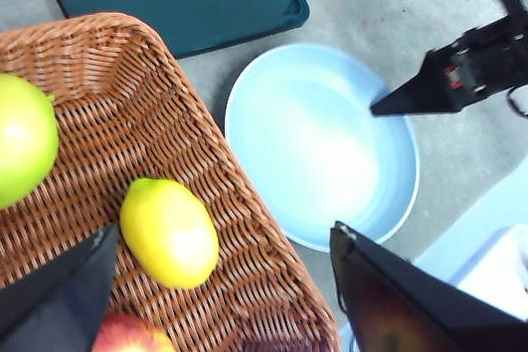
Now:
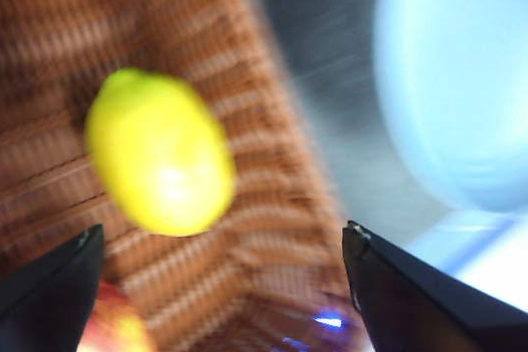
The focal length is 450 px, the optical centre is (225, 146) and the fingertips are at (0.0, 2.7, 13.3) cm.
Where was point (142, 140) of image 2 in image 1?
[158, 216]
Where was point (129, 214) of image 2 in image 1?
[153, 270]
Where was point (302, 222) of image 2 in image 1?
[279, 268]
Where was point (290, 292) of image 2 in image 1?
[276, 330]
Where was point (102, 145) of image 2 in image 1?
[132, 223]
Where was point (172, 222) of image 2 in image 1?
[185, 271]
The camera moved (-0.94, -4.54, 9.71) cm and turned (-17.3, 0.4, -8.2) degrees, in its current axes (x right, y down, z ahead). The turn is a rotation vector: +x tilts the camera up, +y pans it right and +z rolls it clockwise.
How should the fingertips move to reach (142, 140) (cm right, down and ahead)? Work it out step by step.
Match in image 1: (158, 216)
Lens distortion: small
Corrected for the turn = (158, 216) rotated by (17.3, -0.4, 8.2) degrees = (155, 69)
Parallax in y = 69 - 140 = -71 px
Pixels from centre = 69 - 146 = -77 px
Depth = (focal length · move down - pixels from centre · move ahead) / parallax = (450 · (-4.54) - (-77) · 9.71) / (-71) = (-2043 - (-747.67)) / (-71) = -1295.33 / (-71) = 18.2 cm
Right of the camera = (x - centre x) · depth / focal length = (142 - 225) · 18.2 / 450 = -3.4 cm
Down from the camera = (y - centre y) · depth / focal length = (140 - 146) · 18.2 / 450 = -0.2 cm
From the fingertips = (right, down, depth) - fingertips = (-3.4, -0.2, 18.2) - (0.0, 2.7, 13.3) = (-3.4, -2.9, 4.9) cm
Between the fingers? no
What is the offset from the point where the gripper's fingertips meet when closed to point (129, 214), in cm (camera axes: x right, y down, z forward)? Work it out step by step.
Match in image 1: (153, 270)
Lens distortion: small
Corrected for the turn = (153, 270) rotated by (17.3, -0.4, 8.2) degrees = (145, 120)
Parallax in y = 120 - 214 = -94 px
Pixels from centre = 120 - 146 = -26 px
Depth = (focal length · move down - pixels from centre · move ahead) / parallax = (450 · (-4.54) - (-26) · 9.71) / (-94) = (-2043 - (-252.46)) / (-94) = -1790.54 / (-94) = 19.0 cm
Right of the camera = (x - centre x) · depth / focal length = (129 - 225) · 19.0 / 450 = -4.1 cm
Down from the camera = (y - centre y) · depth / focal length = (214 - 146) · 19.0 / 450 = 2.9 cm
From the fingertips = (right, down, depth) - fingertips = (-4.1, 2.9, 19.0) - (0.0, 2.7, 13.3) = (-4.1, 0.2, 5.7) cm
Between the fingers? no
